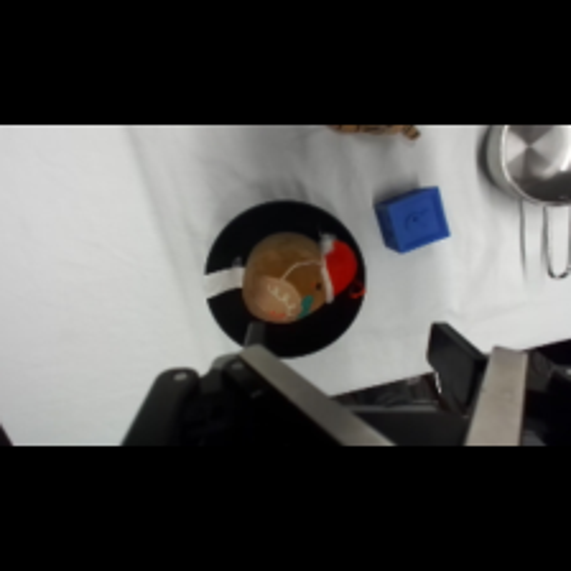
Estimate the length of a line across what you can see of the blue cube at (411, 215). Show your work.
Physical size ≈ 5.5 cm
Endpoints: (405, 197), (422, 245)
Size in pixels = √((422 − 405)² + (245 − 197)²) = 51 px
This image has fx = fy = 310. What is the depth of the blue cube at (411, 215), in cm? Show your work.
Distance = focal length × physical size / size in pixels = 310 × 5.5 / 51 = 33.4 cm
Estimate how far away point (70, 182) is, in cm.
35.8
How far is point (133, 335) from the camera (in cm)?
41.1
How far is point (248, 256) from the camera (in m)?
0.360
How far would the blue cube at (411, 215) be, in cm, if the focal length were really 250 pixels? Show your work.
Distance = focal length × physical size / size in pixels = 250 × 5.5 / 51 = 27.0 cm
